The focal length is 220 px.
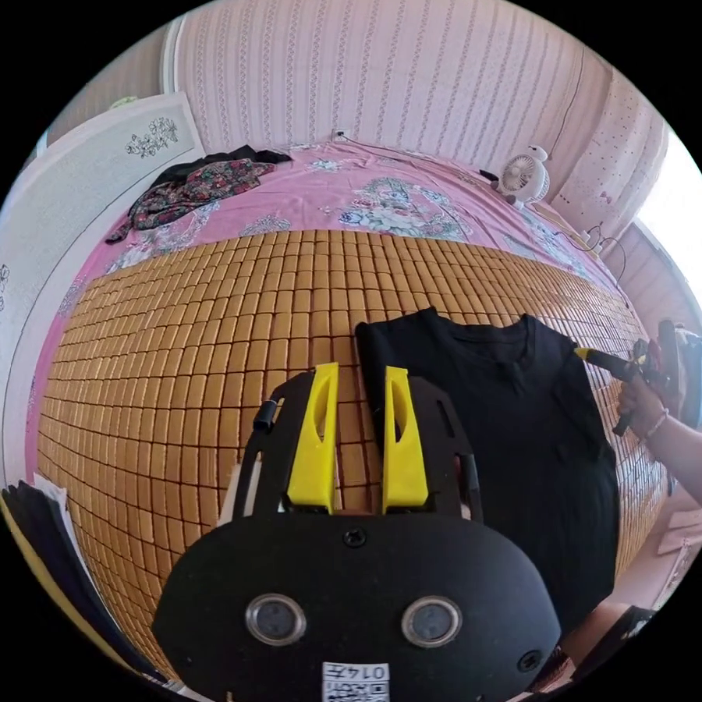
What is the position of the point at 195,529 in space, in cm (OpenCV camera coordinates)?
(-17.5, 19.0, 15.4)

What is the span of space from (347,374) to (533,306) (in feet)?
1.394

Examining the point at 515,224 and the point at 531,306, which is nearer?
the point at 531,306

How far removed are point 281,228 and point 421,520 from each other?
51.8 centimetres

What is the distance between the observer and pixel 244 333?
11.02 inches

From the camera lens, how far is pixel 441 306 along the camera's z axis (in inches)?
13.20

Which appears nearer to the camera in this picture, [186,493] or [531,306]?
[186,493]

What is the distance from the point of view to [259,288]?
324 mm

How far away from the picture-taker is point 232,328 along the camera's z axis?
283 millimetres

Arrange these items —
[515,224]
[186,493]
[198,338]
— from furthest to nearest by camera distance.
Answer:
[515,224] > [198,338] > [186,493]

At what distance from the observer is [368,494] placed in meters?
0.192

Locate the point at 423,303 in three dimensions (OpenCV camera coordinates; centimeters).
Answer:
(11.4, -7.6, 33.5)

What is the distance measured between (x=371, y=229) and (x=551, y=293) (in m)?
0.481

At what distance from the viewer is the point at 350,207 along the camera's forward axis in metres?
0.499

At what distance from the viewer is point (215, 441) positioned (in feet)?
0.677

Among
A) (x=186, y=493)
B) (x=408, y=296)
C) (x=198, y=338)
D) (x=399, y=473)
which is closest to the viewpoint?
(x=399, y=473)

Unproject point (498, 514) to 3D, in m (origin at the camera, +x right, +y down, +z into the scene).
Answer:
(0.172, 0.189, 0.175)

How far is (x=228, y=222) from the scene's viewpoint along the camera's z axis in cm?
44.6

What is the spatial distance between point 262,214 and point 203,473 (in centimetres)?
54.9

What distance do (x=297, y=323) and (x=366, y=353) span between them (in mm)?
107

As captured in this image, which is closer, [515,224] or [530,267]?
[530,267]

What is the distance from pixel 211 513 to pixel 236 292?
30.6cm

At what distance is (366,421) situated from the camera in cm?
23.0
